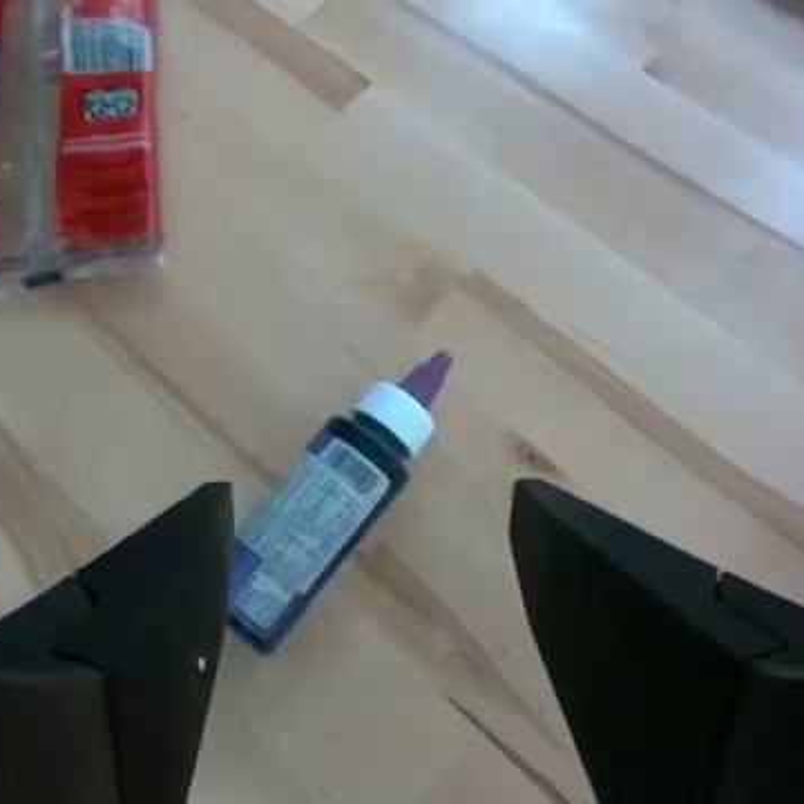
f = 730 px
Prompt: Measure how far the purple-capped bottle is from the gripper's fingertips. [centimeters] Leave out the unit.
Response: 12.3

